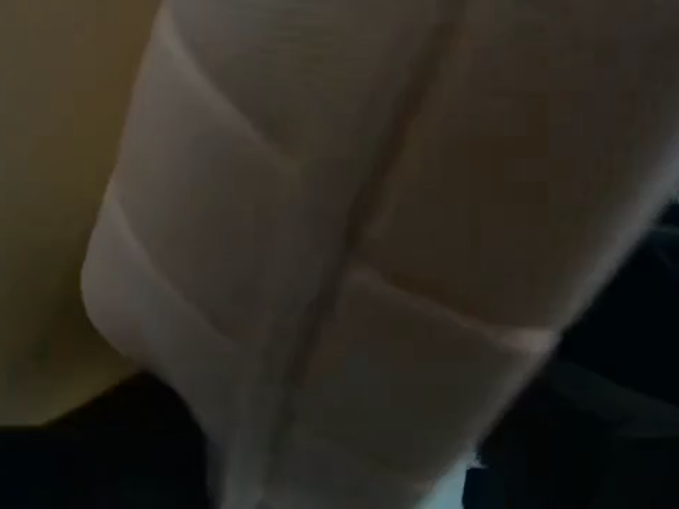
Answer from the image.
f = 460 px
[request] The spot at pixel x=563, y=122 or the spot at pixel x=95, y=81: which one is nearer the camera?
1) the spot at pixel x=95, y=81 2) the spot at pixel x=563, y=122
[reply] 2
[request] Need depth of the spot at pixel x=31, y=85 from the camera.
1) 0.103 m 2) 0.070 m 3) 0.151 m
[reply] 2
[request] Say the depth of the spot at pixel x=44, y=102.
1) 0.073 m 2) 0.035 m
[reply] 1
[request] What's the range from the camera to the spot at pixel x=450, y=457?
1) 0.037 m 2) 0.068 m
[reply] 2
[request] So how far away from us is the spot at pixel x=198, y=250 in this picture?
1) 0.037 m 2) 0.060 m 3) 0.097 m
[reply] 2
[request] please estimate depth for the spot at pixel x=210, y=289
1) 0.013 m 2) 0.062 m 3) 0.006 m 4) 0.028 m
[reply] 2
